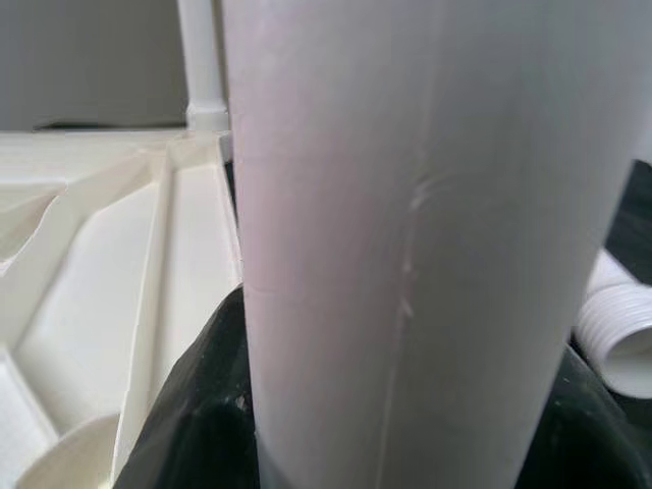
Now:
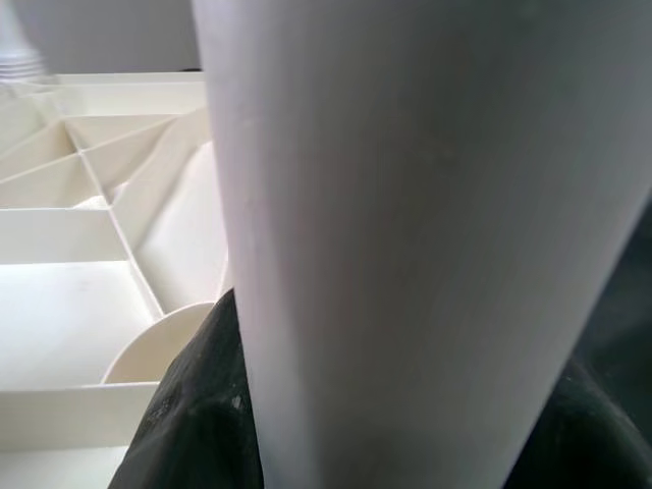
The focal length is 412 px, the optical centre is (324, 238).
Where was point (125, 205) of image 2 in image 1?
[13, 287]
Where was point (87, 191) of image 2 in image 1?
out of view
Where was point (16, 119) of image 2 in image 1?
out of view
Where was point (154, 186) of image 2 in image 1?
[43, 263]
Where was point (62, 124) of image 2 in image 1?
out of view
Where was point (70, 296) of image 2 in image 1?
out of view
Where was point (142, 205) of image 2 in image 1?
[33, 285]
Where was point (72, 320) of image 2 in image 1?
out of view
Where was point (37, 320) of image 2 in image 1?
out of view
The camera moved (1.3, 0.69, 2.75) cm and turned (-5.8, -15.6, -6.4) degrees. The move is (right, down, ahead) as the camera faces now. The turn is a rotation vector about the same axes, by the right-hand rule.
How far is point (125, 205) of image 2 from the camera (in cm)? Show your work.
In image 1: (13, 287)
Lens distortion: small
Corrected for the turn = (13, 287) rotated by (5.8, 15.6, 6.4) degrees = (162, 217)
Parallax in x = 162 − 125 = 37 px
Pixels from centre = 162 − 324 = -162 px
Depth = (focal length × move right − pixels from centre × move ahead) / parallax = (412 × 1.3 − (-162) × 2.75) / 37 = (535.6 − (-445.5)) / 37 = 981.1 / 37 = 26.5 cm
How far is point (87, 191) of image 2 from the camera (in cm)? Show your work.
In image 1: out of view, so can't triangulate
Estimated depth ≈ 29.3 cm
